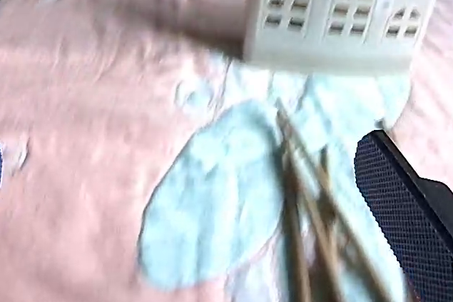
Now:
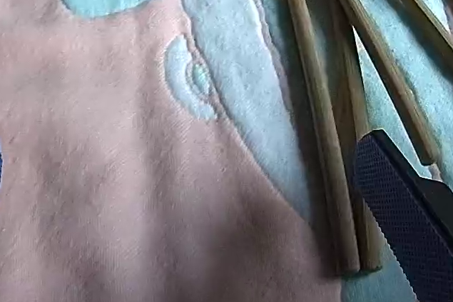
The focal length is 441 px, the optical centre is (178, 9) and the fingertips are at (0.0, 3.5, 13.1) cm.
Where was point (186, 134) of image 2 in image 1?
out of view
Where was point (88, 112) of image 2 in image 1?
out of view
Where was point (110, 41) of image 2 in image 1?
out of view
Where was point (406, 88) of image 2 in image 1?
out of view
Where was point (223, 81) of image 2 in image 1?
out of view
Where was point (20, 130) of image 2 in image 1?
out of view
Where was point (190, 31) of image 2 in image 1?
out of view
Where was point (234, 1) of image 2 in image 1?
[261, 286]
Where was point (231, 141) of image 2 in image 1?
out of view
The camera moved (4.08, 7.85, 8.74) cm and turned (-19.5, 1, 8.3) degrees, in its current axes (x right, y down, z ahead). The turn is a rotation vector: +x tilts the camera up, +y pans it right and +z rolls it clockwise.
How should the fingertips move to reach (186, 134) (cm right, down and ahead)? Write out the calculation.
In image 1: out of view, so can't triangulate
Estimated depth ≈ 14.2 cm
Right of the camera = (x − centre x) × depth ÷ focal length = (186 − 178) × 14.2 ÷ 441 = 0.3 cm
Down from the camera = (y − centre y) × depth ÷ focal length = (134 − 9) × 14.2 ÷ 441 = 4.0 cm
Offset = (right, down, depth) − fingertips = (0.3, 4.0, 14.2) − (0.0, 3.5, 13.1) = (0.3, 0.5, 1.1) cm
Between the fingers? maybe
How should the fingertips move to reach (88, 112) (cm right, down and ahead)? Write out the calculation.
In image 1: out of view, so can't triangulate
Estimated depth ≈ 14.9 cm
Right of the camera ≈ -3.2 cm
Down from the camera ≈ 3.6 cm
Offset = (right, down, depth) − fingertips = (-3.2, 3.6, 14.9) − (0.0, 3.5, 13.1) = (-3.2, 0.1, 1.8) cm
Between the fingers? no
